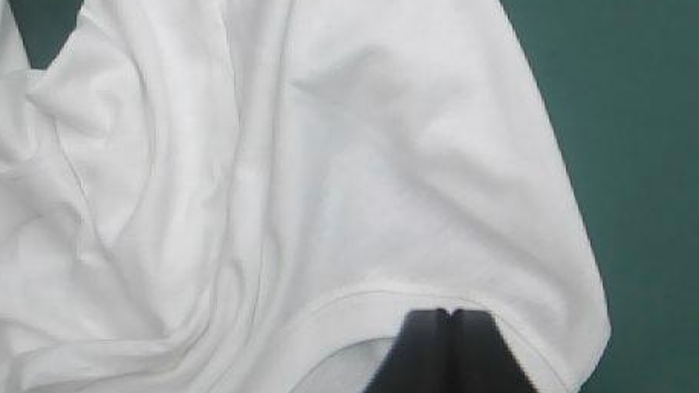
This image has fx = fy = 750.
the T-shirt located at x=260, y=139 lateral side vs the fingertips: left
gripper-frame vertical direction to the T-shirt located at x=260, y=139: down
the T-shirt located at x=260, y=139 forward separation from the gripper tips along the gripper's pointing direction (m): 0.217
